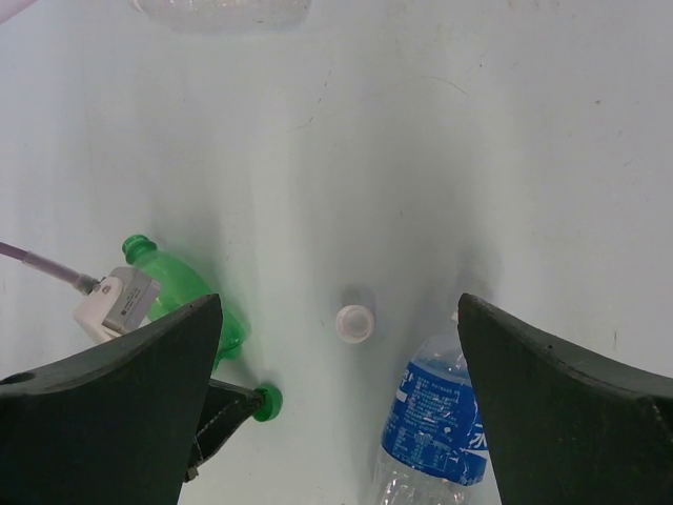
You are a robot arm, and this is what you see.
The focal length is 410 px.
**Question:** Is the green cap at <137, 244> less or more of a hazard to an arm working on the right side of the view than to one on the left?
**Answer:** less

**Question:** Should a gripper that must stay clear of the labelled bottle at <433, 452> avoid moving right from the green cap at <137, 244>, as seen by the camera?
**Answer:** yes

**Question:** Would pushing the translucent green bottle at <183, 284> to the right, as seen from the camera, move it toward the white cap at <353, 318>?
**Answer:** yes

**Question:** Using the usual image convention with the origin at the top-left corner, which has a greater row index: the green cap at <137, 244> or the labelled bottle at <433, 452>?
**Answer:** the labelled bottle

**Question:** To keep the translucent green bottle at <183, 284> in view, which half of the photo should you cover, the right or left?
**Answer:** right

